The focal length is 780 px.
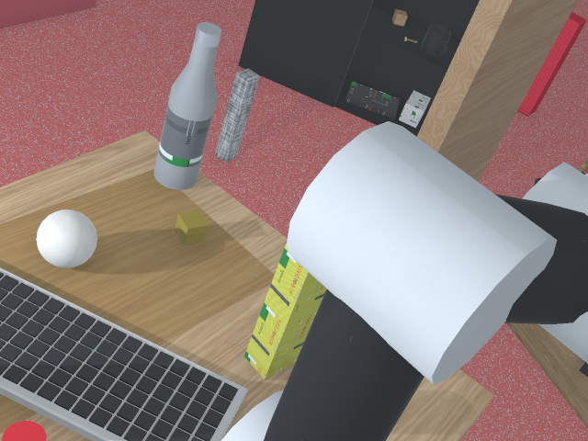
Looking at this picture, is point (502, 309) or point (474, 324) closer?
point (474, 324)

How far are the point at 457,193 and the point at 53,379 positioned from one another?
1.671 feet

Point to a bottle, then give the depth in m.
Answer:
[189,114], 0.983 m

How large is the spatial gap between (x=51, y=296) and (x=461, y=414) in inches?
18.98

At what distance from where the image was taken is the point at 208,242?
3.277ft

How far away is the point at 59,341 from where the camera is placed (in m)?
0.80

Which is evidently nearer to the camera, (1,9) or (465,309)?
(465,309)

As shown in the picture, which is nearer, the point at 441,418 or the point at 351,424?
the point at 351,424

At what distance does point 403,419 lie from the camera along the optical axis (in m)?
0.87

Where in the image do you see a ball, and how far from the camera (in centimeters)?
(66, 238), 85.5 centimeters

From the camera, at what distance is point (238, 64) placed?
9.058ft

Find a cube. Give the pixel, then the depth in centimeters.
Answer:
[191,227], 96.7 centimeters

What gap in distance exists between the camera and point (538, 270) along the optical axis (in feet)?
1.43

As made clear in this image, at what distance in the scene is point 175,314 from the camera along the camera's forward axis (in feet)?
2.92

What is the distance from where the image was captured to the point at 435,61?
8.346 ft

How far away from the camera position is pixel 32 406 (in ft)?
2.44

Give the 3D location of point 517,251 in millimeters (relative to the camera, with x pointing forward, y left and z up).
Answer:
(381, -110, -15)

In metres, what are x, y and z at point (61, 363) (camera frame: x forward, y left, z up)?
(0.782, 0.235, -0.144)

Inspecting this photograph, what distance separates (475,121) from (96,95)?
3.929ft

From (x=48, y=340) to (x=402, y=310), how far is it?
510 millimetres
